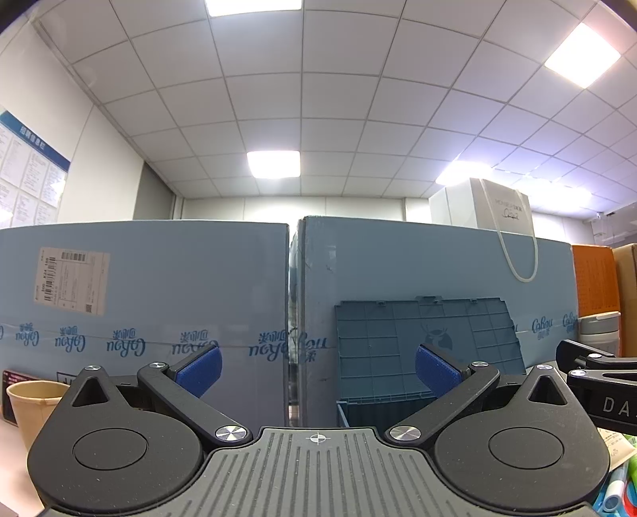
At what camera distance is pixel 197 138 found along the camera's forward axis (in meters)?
2.641

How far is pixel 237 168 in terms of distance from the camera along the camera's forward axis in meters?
3.344

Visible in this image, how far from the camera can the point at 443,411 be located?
71mm

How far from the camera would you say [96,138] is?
192.4 cm

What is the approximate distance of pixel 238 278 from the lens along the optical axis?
0.310 meters

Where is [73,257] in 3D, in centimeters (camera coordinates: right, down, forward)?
(-30.2, -2.2, 27.1)

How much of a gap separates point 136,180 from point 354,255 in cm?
342.2

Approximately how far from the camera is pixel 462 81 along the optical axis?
1.779 m

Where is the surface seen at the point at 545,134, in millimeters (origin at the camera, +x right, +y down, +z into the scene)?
(2364, -1480, 2189)

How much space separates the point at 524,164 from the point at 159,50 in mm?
3951

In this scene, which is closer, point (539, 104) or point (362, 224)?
point (362, 224)

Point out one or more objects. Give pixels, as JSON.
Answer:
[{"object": "paper cup", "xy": [30, 402]}]

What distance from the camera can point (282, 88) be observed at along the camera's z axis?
2025 mm

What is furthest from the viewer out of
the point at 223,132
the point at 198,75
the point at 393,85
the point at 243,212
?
the point at 243,212

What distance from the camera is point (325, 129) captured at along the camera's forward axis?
2.638m

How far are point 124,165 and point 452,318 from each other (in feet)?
10.967

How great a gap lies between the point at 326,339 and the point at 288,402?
8.6 centimetres

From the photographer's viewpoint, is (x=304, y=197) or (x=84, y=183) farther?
(x=304, y=197)
